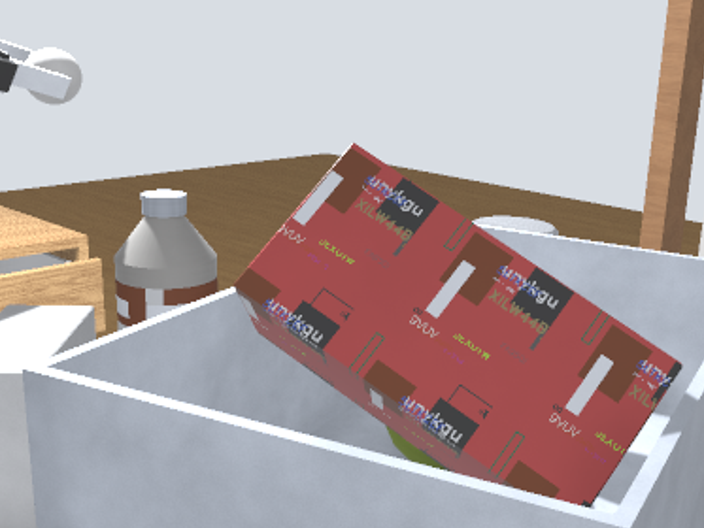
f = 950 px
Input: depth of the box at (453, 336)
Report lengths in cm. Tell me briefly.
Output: From the viewpoint of this photo, the box at (453, 336) is 39.4 centimetres away.
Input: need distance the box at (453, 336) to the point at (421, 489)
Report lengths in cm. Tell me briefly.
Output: The estimated distance from the point at (421, 489) to the box at (453, 336) is 8.6 centimetres.
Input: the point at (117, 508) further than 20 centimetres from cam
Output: yes
